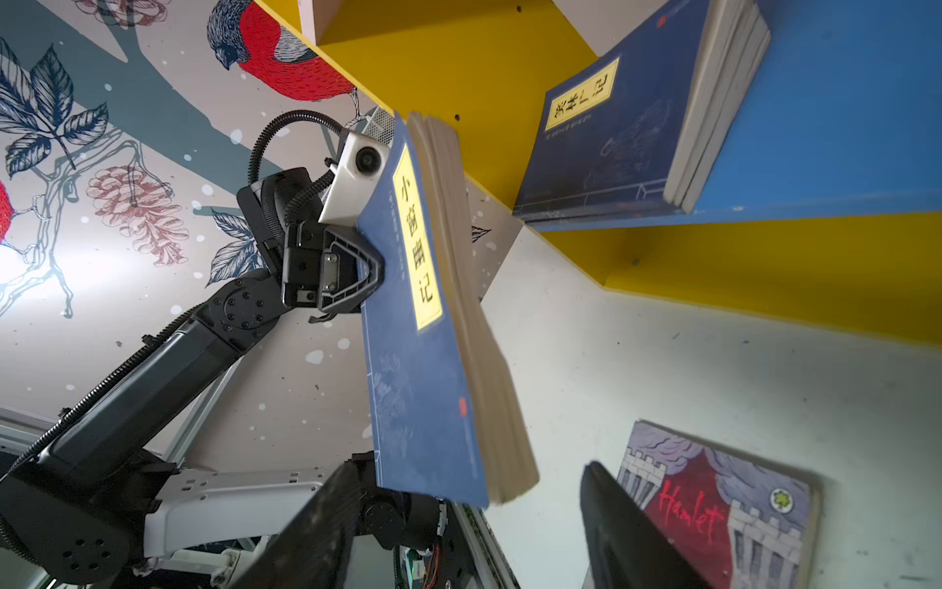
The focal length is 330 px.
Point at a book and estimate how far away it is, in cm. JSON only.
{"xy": [456, 399], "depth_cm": 14.4}
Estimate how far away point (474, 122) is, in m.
0.338
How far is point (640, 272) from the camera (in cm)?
38.9
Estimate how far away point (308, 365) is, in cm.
68.8
